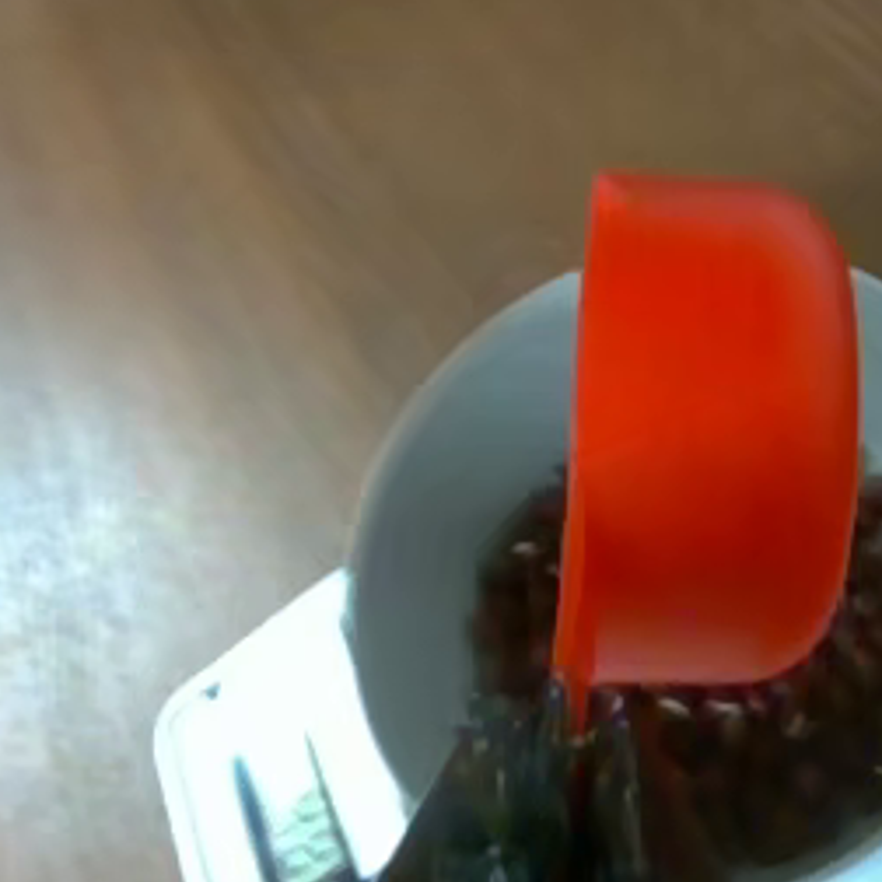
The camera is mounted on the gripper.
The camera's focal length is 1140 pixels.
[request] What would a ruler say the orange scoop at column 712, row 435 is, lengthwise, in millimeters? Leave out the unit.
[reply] 48
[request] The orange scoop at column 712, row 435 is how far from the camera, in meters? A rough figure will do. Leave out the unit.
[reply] 0.10
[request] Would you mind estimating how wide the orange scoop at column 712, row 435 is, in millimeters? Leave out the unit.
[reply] 25
